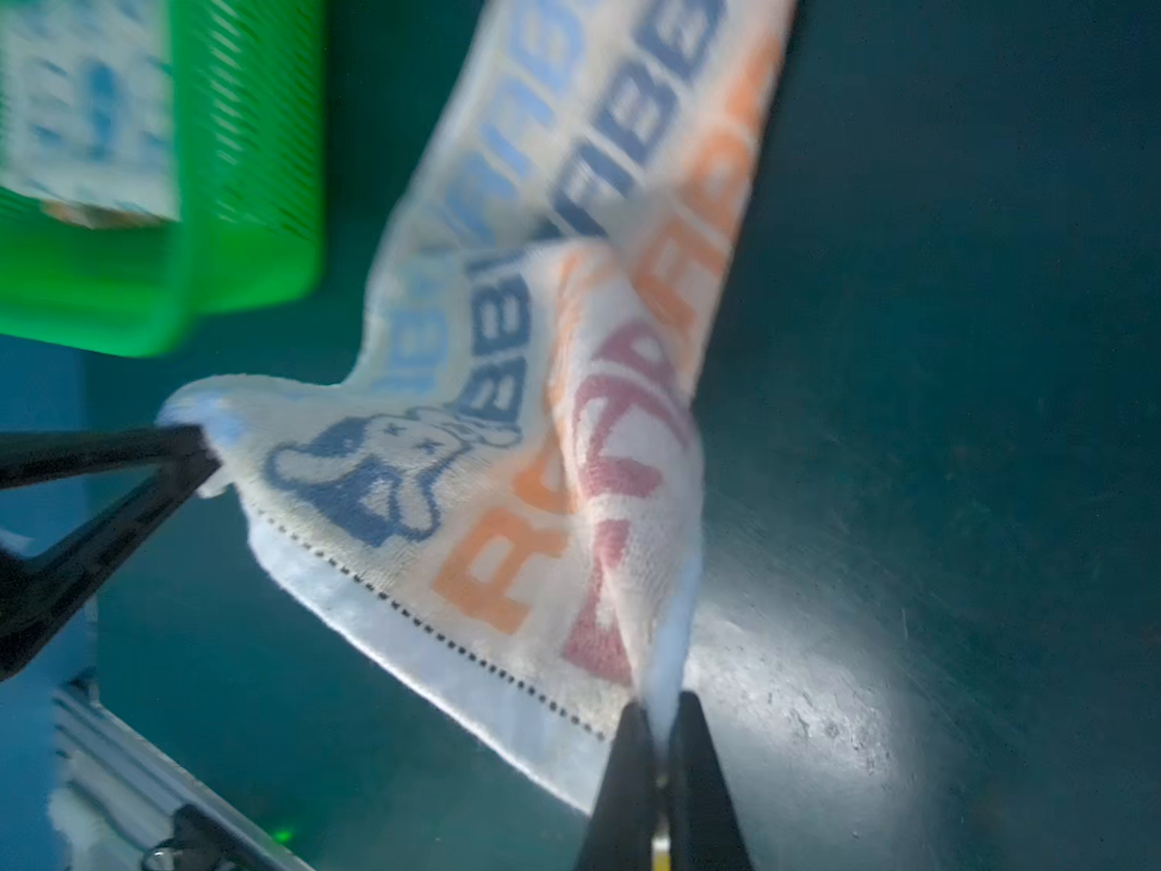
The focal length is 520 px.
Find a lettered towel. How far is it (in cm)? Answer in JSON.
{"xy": [569, 211], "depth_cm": 25.4}
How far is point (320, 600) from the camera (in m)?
0.134
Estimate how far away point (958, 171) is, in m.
0.210
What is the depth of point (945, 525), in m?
0.225
